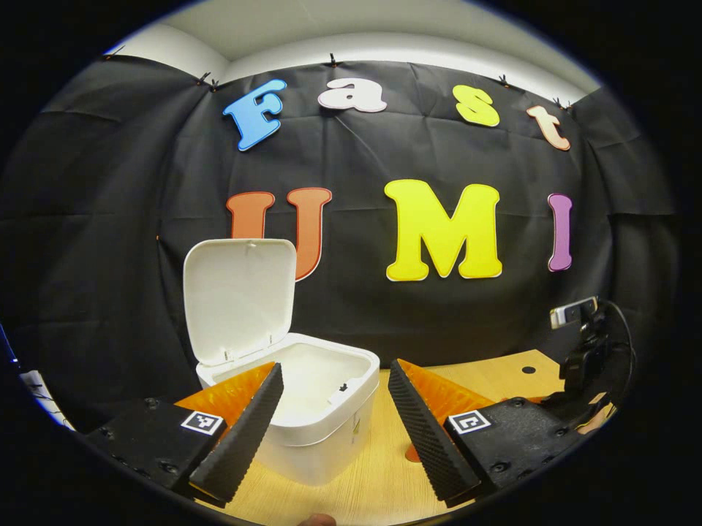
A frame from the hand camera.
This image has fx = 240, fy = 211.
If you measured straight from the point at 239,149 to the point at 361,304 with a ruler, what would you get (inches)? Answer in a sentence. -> The distance of the point at 239,149 from the point at 361,304 is about 25.9 in.
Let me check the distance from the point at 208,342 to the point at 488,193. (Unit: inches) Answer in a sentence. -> The segment joining the point at 208,342 and the point at 488,193 has a length of 29.7 in.
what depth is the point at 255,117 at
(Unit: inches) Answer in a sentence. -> The estimated depth of the point at 255,117 from the camera is 23.1 in.
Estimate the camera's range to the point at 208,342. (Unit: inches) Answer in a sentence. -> The point at 208,342 has a depth from the camera of 9.3 in.
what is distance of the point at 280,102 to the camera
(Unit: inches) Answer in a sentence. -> Along the camera's viewing axis, the point at 280,102 is 22.9 in out.
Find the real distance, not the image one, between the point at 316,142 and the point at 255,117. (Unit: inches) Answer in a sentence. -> The actual distance between the point at 316,142 and the point at 255,117 is close to 10.4 in.
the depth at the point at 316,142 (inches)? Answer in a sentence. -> The image puts the point at 316,142 at a depth of 23.6 in.
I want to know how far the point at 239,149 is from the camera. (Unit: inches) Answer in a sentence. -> Measured from the camera, the point at 239,149 is 23.5 in away.
